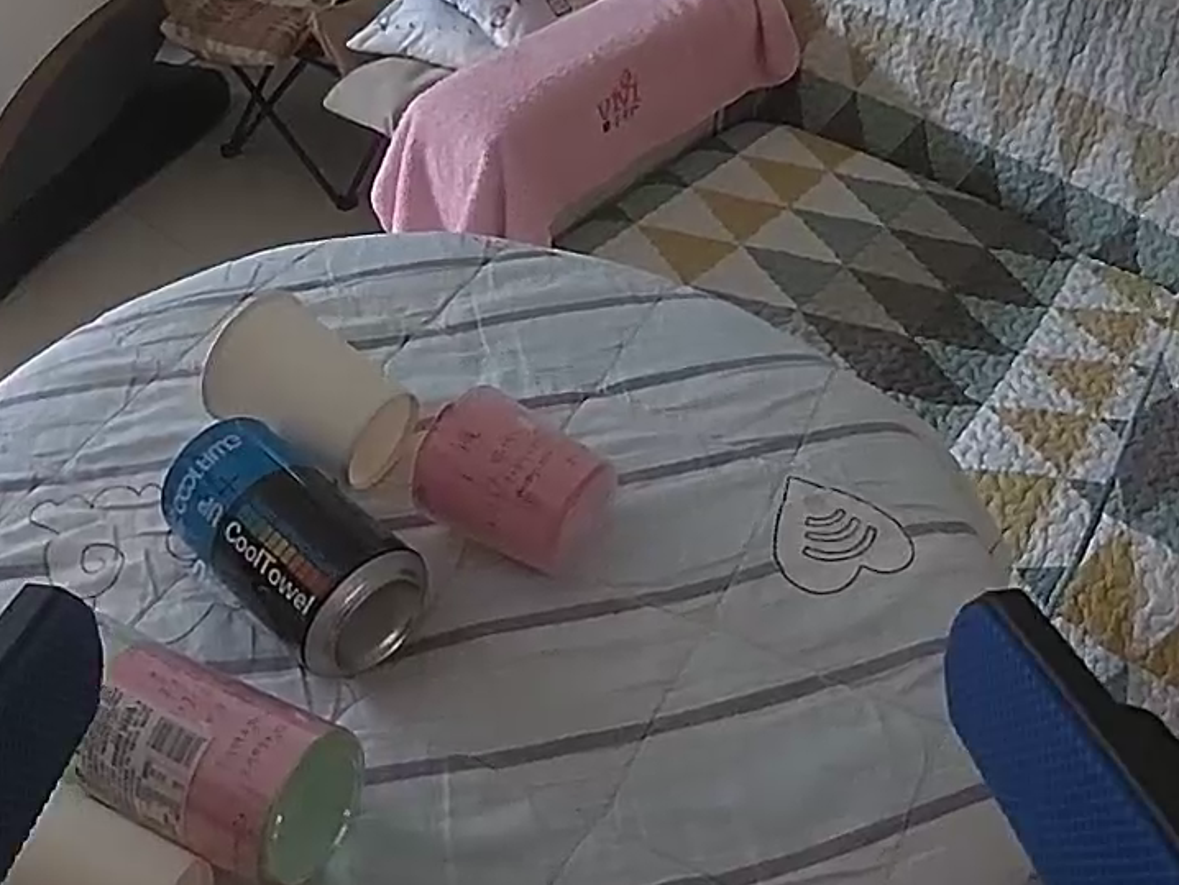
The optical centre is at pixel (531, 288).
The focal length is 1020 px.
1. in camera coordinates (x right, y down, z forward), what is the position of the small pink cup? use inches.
-0.2, 2.7, 16.0
